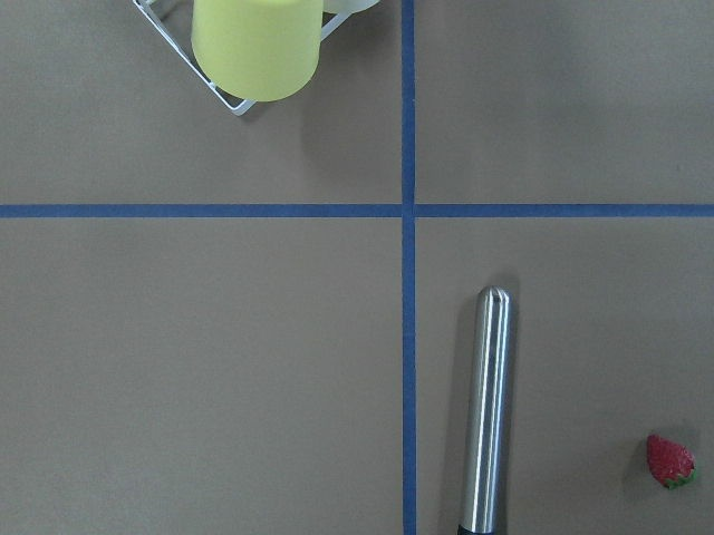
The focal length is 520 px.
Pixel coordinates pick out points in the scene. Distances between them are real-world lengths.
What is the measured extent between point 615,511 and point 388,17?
0.41 m

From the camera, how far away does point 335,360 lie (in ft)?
1.28

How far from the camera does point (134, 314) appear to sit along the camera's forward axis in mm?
391

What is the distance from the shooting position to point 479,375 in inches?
14.73

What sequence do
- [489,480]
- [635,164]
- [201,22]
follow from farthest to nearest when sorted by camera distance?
1. [635,164]
2. [489,480]
3. [201,22]

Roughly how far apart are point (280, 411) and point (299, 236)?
0.13 metres

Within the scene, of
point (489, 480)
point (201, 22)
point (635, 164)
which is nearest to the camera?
point (201, 22)

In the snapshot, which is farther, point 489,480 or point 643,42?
point 643,42

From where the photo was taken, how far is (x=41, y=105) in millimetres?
394

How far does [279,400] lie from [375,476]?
0.300 ft

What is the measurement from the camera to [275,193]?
1.287 ft

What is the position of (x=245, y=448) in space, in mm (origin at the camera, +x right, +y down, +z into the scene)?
(-84, 134, 389)

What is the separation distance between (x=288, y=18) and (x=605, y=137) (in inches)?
10.33

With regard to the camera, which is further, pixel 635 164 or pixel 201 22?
pixel 635 164

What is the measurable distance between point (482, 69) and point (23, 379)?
419mm

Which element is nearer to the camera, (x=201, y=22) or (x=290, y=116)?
(x=201, y=22)

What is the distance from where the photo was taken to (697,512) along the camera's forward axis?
38.7 centimetres

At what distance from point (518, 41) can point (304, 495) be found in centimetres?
37.9

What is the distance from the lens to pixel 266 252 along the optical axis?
391 millimetres

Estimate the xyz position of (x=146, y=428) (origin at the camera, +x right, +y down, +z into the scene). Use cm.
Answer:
(-15.8, 11.9, 38.9)

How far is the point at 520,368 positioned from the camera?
39.0 cm

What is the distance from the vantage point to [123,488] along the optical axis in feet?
1.27

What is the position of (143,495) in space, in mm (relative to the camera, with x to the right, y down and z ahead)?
(-161, 169, 388)
